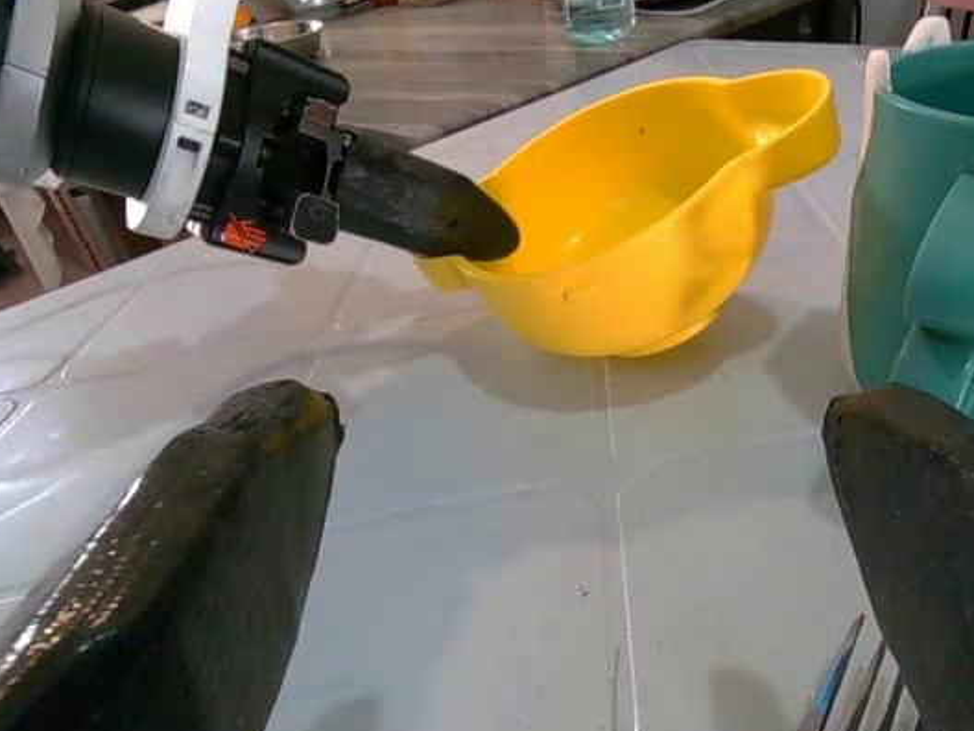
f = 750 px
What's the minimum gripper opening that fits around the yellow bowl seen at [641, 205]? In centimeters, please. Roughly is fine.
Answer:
11 cm
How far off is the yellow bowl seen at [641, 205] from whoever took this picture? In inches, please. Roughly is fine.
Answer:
12 in
